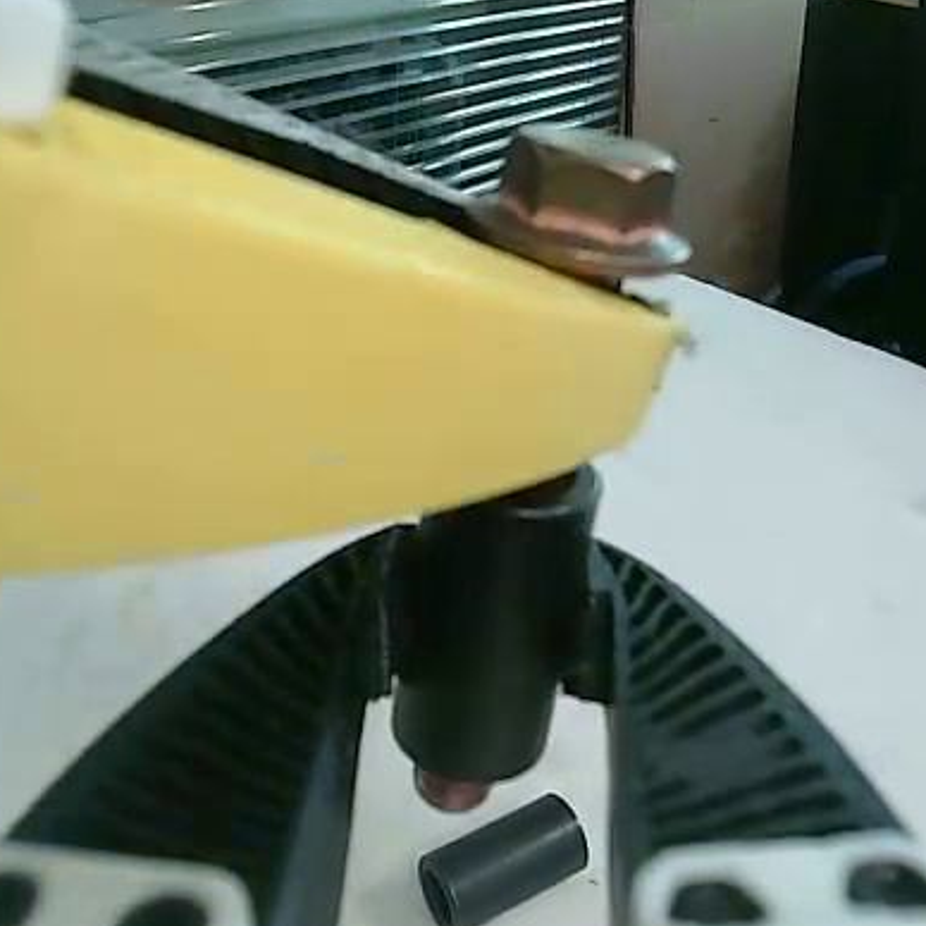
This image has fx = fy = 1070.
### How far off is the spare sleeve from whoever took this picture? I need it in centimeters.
That's 23.4 cm.

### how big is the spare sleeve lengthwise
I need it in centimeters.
3.8 cm, roughly.

